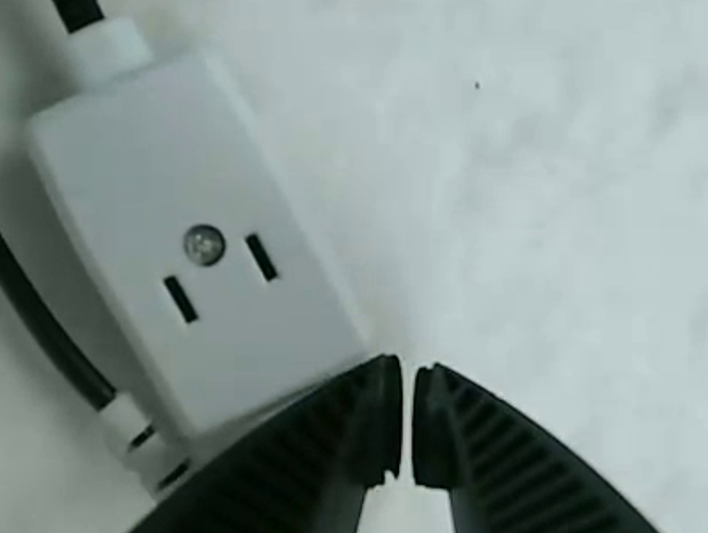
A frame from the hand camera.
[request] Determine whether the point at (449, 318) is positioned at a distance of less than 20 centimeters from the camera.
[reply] Yes
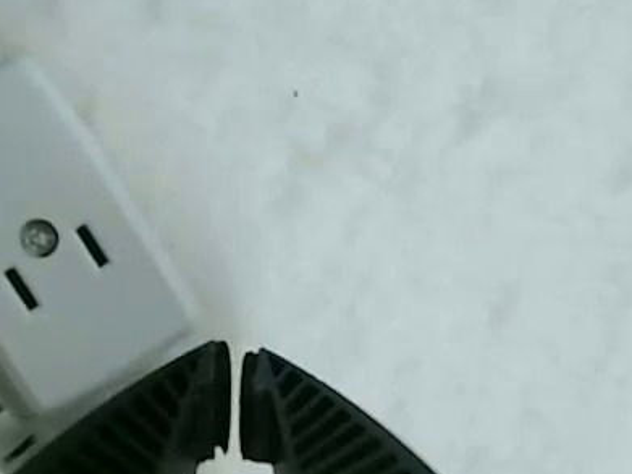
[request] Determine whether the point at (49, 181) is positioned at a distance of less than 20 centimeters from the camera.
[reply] Yes
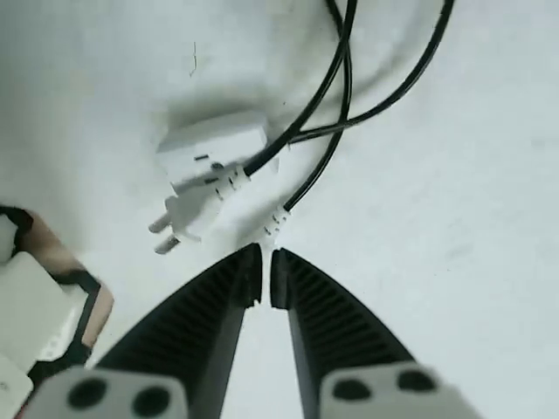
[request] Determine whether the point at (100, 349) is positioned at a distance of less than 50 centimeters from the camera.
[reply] Yes
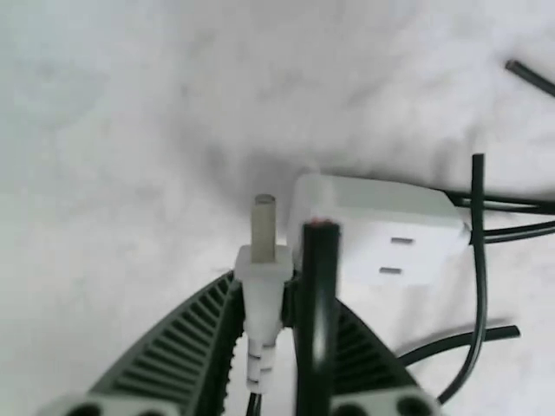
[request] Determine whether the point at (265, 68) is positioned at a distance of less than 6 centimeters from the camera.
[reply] No
